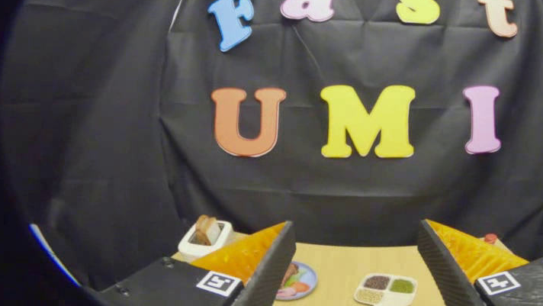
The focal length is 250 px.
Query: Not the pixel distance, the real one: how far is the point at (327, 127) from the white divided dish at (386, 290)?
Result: Around 0.651 metres.
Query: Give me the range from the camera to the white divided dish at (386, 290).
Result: It's about 0.527 metres away.
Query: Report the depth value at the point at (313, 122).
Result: Roughly 0.868 metres.
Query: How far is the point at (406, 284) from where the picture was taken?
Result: Somewhere near 0.530 metres.
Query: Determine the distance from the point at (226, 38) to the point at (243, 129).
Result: approx 0.430 metres
